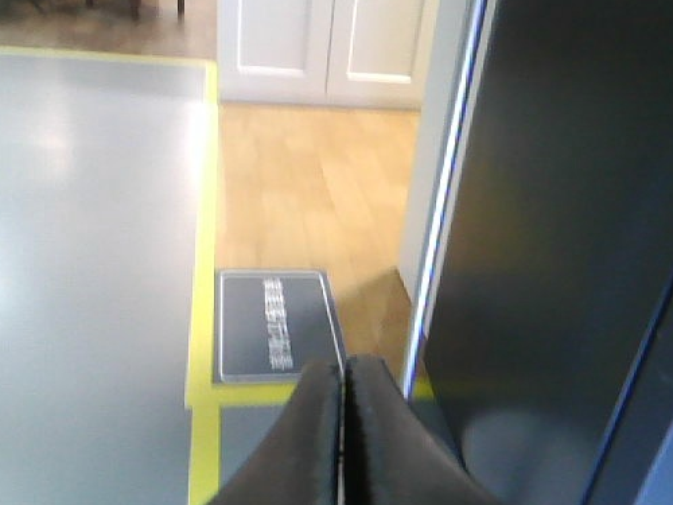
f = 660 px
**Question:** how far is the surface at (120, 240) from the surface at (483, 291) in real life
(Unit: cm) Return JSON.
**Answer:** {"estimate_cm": 117.5}

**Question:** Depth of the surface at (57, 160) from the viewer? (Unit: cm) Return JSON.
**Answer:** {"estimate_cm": 230.9}

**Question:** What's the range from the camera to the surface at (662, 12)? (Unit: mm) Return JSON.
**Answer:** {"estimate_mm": 688}

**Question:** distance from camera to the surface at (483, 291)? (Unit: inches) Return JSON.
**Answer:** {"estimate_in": 45.1}

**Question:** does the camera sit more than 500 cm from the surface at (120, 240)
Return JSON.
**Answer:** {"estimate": false}

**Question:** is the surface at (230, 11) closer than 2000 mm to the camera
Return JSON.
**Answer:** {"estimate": false}

